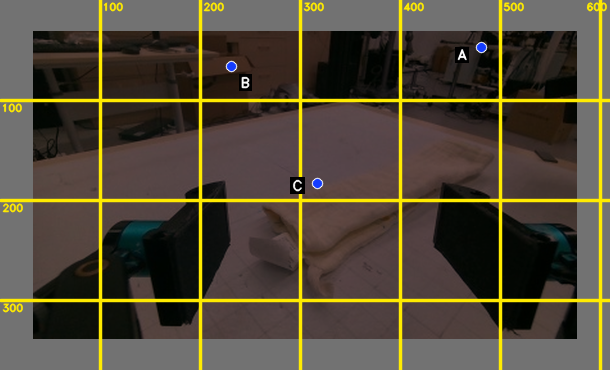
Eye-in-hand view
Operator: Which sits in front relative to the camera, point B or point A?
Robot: point B
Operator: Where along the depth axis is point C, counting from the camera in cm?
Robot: 32.5
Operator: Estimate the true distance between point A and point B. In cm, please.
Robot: 331.7
